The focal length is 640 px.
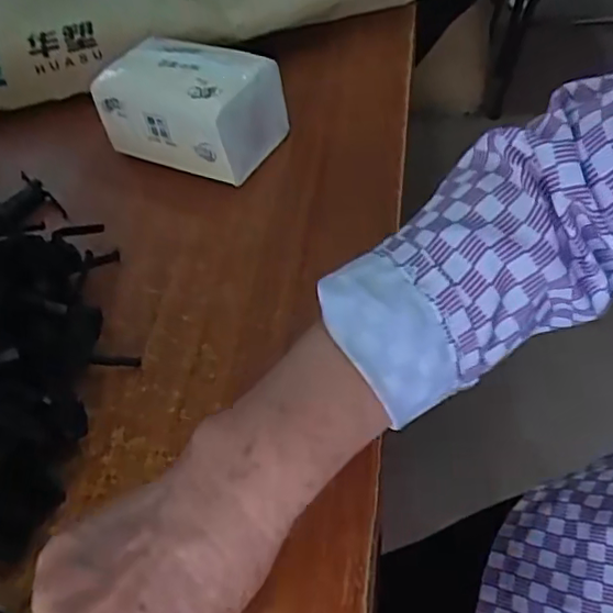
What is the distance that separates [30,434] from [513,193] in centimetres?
27.7

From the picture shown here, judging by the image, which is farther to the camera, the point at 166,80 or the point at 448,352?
the point at 166,80

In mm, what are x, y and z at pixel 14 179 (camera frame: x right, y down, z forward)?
(-257, -112, 565)

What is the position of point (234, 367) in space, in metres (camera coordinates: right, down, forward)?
(-0.045, 0.038, 0.399)

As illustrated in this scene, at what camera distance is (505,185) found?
0.286 m

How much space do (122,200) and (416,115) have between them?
1098 mm

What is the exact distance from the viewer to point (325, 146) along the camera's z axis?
56.1 cm

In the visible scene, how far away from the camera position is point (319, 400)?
25.8 centimetres

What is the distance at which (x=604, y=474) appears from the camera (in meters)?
0.404

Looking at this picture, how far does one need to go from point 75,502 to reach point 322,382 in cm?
17.9

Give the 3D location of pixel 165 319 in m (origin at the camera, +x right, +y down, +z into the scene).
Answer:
(-0.096, 0.009, 0.434)

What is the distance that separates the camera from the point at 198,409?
0.382 m

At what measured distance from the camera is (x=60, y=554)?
0.252m

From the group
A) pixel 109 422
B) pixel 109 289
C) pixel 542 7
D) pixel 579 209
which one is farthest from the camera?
pixel 542 7

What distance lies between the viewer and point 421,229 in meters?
0.293

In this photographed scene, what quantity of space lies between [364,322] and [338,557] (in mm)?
123

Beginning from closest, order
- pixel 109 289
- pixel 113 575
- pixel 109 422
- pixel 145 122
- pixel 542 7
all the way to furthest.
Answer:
pixel 113 575 < pixel 109 422 < pixel 109 289 < pixel 145 122 < pixel 542 7

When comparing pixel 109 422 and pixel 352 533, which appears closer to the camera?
pixel 352 533

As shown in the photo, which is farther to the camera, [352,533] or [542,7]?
[542,7]

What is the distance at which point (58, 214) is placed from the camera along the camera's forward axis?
0.525 m

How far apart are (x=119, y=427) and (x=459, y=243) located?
0.229 m

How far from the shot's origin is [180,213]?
1.630ft
